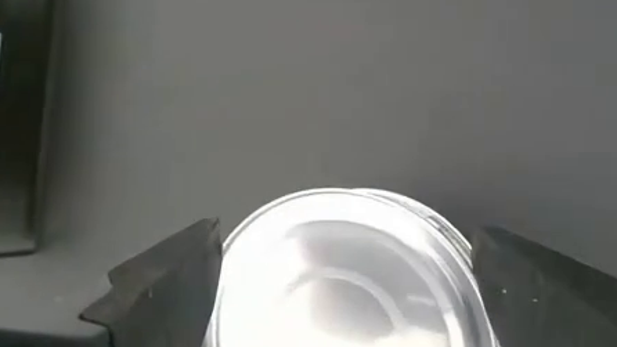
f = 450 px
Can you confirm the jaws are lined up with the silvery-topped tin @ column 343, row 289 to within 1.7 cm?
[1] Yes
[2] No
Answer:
2
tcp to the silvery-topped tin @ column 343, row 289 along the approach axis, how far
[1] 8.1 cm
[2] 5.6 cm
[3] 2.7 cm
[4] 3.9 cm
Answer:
3
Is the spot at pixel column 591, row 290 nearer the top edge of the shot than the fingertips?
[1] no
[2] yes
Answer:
1
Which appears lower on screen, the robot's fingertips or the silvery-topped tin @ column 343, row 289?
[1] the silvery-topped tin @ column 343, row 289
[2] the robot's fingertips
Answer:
1
